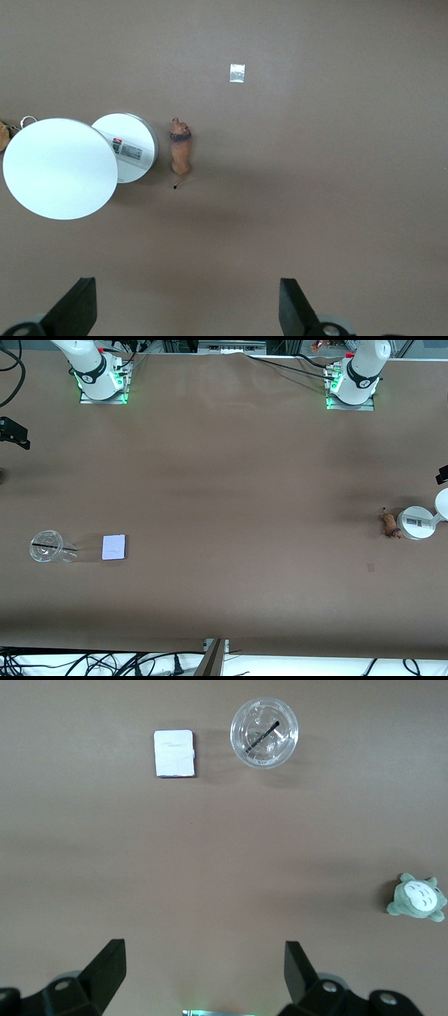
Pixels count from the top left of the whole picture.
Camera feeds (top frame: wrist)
Operator: Straight-line distance, gripper fingertips to the lion statue @ <180, 149>?
Robot: About 35.1 cm
Operator: The small pale scrap @ <237, 72> sideways from the fingers: how far?
Robot: Right 5.9 cm
Operator: How far vertically does the small pale scrap @ <237, 72> sit from the gripper's forward line, in the gripper's own frame?
Robot: Up 19.0 cm
Operator: Still short of the small pale scrap @ <237, 72> after the jaws advance 30 cm straight ahead? Yes or no?
Robot: Yes
